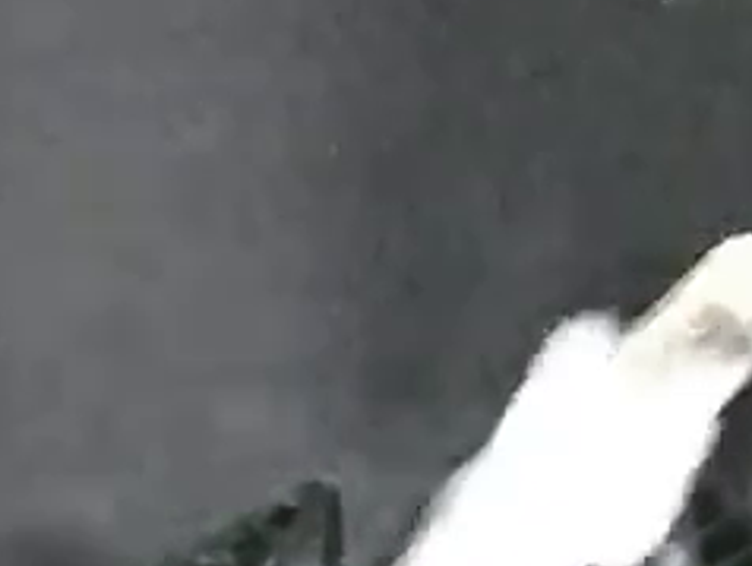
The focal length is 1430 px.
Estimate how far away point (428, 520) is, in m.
0.13
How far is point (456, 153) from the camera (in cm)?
11.6
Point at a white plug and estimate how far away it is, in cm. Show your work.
Pixel: (564, 466)
Opposite edges: (489, 433), (657, 552)
Apparent size = √((657 − 489)² + (552 − 433)²) = 206 px
True size ≈ 1.8 cm
Distance from the camera = focal length × true size / apparent size = 1430 × 1.8 / 206 = 12.5 cm
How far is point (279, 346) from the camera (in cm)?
12.5
